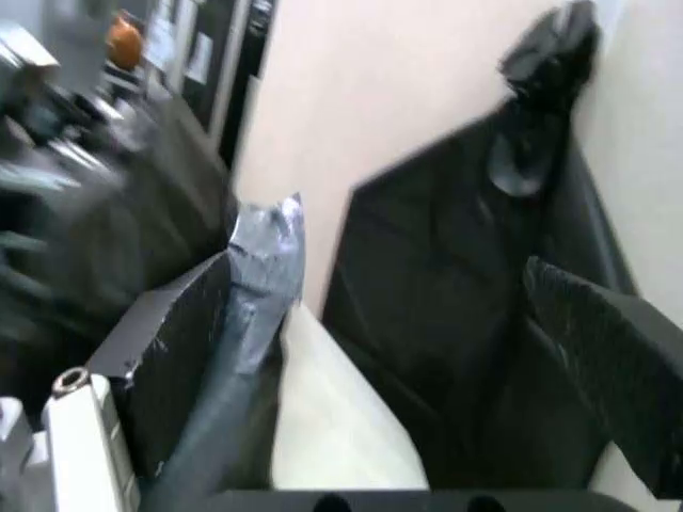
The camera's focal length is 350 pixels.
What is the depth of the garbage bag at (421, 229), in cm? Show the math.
True span ≈ 19.1 cm
Edge pixels: (348, 217), (534, 248)
Apparent span = √((534 - 348)² + (248 - 217)²) = 189 px
Depth = focal length · true span / apparent span = 350 · 19.1 / 189 = 35.4 cm
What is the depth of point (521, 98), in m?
0.296
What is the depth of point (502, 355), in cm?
30.7
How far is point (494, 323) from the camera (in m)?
0.319
